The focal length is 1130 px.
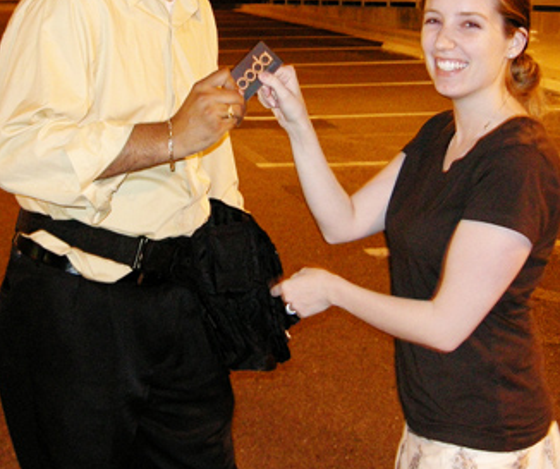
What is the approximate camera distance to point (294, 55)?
22167 mm

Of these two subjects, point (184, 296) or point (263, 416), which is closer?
point (184, 296)

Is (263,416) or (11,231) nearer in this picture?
(263,416)

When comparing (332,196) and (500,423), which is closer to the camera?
(500,423)

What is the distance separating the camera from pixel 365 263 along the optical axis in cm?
734

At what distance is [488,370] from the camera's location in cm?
252

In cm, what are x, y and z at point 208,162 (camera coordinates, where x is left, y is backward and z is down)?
(19, -291, -19)

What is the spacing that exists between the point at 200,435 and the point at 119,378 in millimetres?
283

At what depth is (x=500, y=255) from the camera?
2390 millimetres

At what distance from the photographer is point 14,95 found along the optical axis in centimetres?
247

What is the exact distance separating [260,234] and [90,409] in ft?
1.92

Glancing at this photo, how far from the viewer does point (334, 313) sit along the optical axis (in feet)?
21.1

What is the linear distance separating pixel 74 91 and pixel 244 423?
2.67m

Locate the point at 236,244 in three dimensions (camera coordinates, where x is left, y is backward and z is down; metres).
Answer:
(0.10, -2.68, 0.02)

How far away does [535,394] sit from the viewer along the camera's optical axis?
8.44ft

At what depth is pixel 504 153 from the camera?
246cm

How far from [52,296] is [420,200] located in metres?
0.90

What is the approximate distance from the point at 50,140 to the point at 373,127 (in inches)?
436

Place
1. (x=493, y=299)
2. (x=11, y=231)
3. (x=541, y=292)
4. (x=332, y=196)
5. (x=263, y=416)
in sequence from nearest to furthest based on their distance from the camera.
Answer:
(x=493, y=299) < (x=332, y=196) < (x=263, y=416) < (x=541, y=292) < (x=11, y=231)

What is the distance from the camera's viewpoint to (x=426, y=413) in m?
2.55

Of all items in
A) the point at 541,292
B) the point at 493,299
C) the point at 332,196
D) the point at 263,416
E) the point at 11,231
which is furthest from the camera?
the point at 11,231

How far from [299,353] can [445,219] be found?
331 centimetres

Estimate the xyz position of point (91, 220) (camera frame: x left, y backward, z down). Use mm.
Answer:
(433, -2581, -32)
